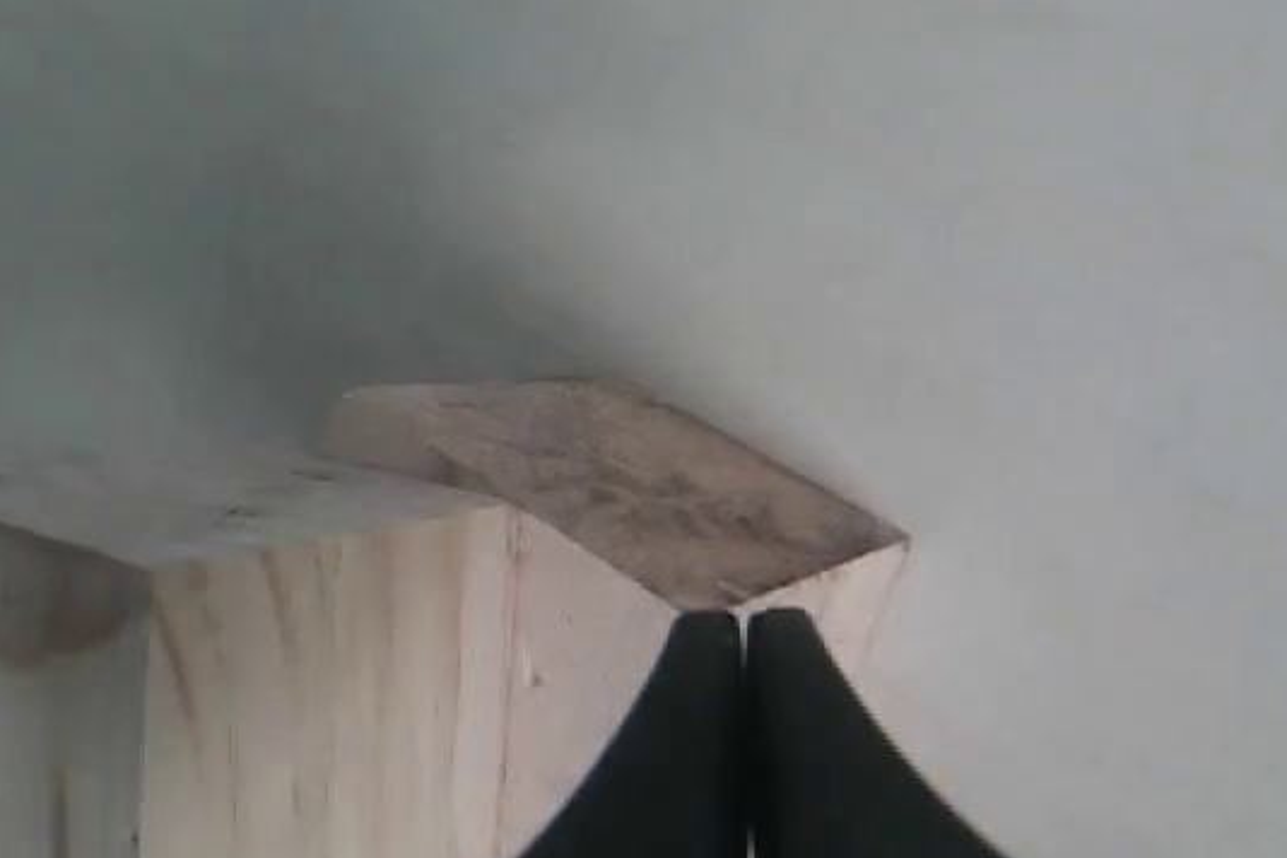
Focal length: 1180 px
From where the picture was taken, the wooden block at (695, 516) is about 20.8 cm away.
